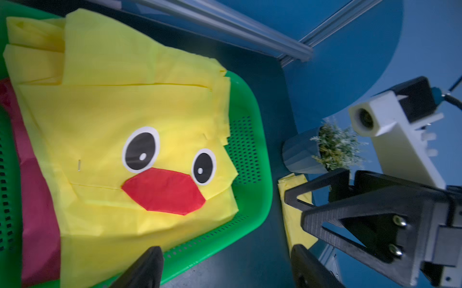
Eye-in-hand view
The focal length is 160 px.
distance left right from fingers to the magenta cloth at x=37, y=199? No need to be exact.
20 centimeters left
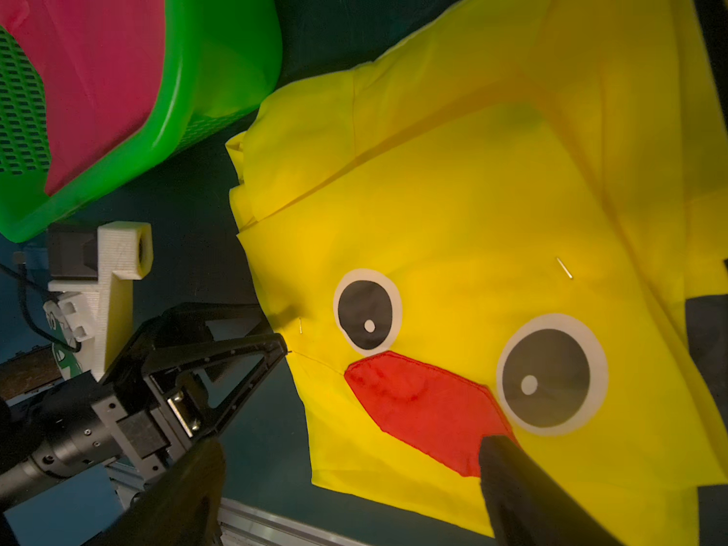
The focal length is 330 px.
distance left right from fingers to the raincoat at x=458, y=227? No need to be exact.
6 centimeters right
